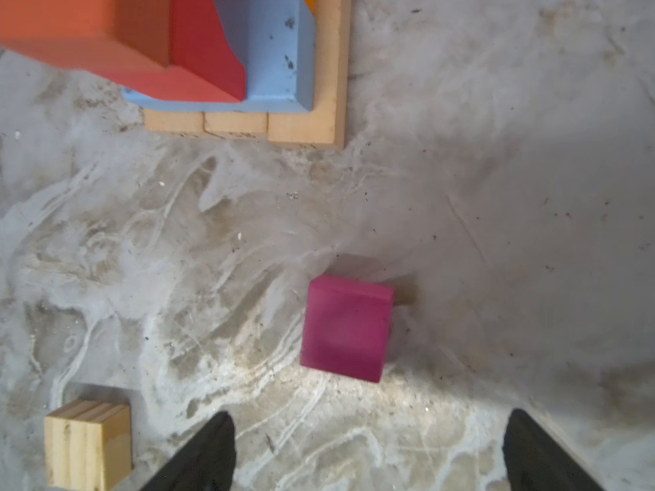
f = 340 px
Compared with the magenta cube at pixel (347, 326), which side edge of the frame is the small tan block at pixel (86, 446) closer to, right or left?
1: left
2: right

1

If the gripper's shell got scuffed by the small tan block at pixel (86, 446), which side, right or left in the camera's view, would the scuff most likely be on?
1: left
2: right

1

